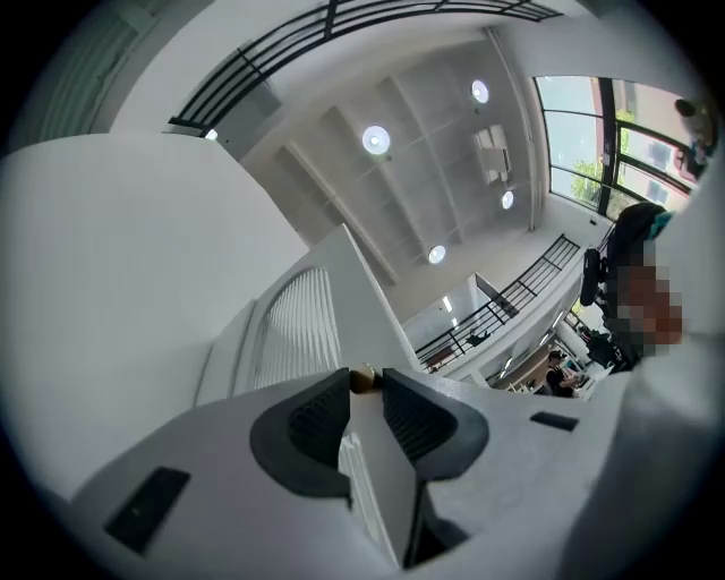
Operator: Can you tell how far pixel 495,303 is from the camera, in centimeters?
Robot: 443.9 centimeters
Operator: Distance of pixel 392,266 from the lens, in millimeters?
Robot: 5673 millimeters
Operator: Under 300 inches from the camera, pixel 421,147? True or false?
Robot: true
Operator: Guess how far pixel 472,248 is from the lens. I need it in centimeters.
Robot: 535.9 centimeters
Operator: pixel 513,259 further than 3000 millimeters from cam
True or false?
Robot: true
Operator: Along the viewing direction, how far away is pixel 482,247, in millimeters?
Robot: 5348 millimeters
